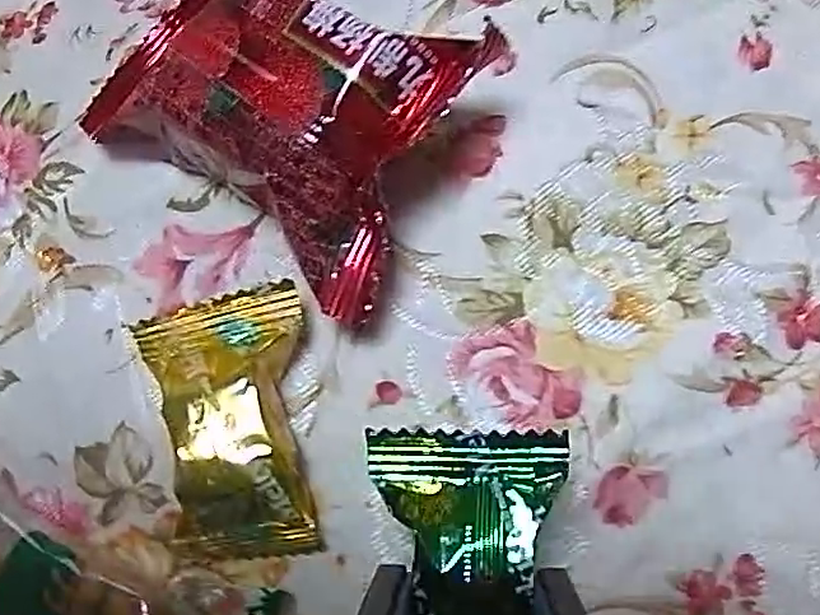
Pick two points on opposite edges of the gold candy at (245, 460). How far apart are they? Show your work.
Real size ≈ 5.1 cm
Edges: (213, 299), (265, 554)
Apparent size = √((265 − 213)² + (554 − 299)²) = 260 px
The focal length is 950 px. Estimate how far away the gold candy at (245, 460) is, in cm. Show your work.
Depth = focal length × real size ÷ apparent size = 950 × 5.1 ÷ 260 = 18.6 cm
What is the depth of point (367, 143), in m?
0.173
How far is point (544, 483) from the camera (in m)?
0.143
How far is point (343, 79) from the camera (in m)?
0.168
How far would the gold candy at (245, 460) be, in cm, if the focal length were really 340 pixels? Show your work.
Depth = focal length × real size ÷ apparent size = 340 × 5.1 ÷ 260 = 6.7 cm
